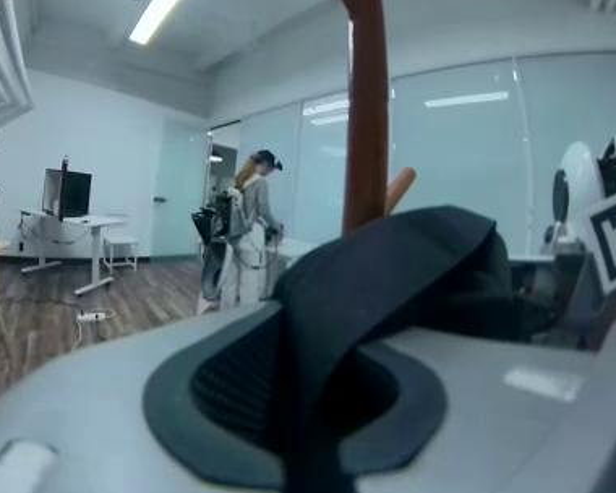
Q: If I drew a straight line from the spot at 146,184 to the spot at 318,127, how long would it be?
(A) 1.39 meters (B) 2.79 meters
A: (B) 2.79 meters
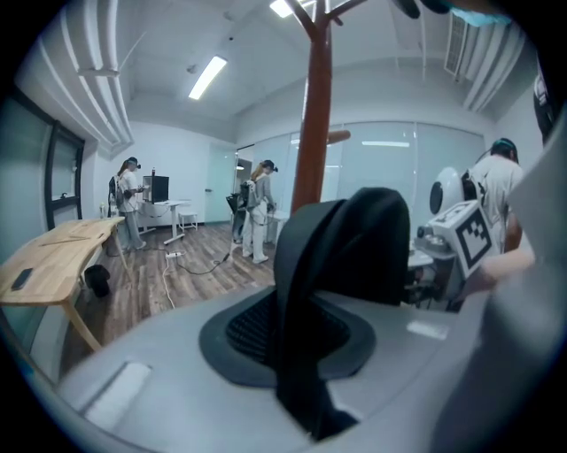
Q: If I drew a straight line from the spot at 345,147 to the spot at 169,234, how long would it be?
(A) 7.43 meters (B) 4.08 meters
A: (B) 4.08 meters
